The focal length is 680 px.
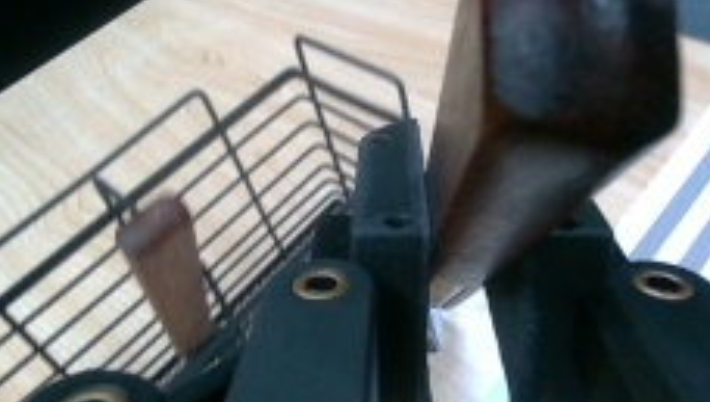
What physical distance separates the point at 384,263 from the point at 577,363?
27mm

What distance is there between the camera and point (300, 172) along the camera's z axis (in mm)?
451

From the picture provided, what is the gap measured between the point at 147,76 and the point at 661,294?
551mm

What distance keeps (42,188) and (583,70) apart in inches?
20.38

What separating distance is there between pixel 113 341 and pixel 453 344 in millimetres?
193

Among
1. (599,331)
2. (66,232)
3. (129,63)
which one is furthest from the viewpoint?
(129,63)

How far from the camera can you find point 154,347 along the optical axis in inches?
15.17

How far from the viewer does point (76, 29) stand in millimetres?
1158

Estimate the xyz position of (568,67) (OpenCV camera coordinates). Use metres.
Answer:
(0.015, -0.009, 0.045)

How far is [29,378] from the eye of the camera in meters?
0.394

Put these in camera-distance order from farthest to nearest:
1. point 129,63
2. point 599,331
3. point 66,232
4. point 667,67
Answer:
point 129,63 → point 66,232 → point 599,331 → point 667,67

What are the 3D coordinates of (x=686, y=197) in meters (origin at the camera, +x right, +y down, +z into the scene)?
(0.187, -0.002, 0.373)

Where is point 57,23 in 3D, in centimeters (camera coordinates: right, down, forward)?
(-49.4, -29.7, 112.6)

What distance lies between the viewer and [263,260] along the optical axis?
0.410 metres

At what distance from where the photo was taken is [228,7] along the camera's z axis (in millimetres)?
616

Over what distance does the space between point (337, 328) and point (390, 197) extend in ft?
0.078

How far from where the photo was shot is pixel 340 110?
48.9cm

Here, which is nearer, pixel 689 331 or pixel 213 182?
pixel 689 331

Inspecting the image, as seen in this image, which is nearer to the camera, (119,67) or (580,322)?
(580,322)

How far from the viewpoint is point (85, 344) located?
0.401 meters

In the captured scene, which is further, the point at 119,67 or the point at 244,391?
the point at 119,67

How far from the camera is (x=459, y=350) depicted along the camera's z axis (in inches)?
13.61

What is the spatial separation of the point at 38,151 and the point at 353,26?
0.872 feet
